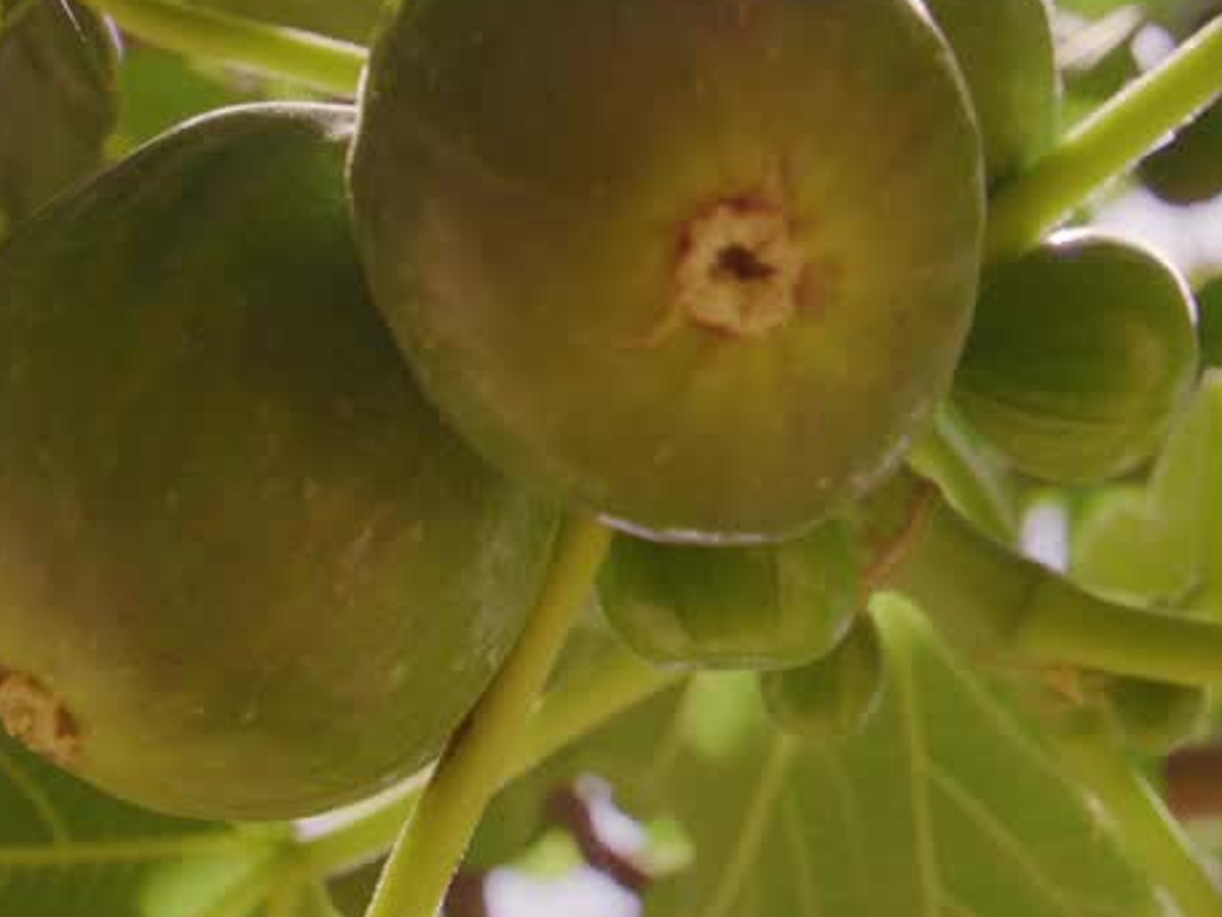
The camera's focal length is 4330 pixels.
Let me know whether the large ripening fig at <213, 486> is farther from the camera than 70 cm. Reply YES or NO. NO
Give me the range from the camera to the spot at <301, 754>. ~29.9 cm
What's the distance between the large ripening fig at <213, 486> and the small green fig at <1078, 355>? ~7.2 cm
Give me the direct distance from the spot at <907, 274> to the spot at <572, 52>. ~2.6 cm
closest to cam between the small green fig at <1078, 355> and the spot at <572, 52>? The spot at <572, 52>
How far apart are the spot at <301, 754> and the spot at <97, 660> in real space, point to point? ~1.6 cm
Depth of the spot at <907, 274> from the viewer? ~27.2 cm
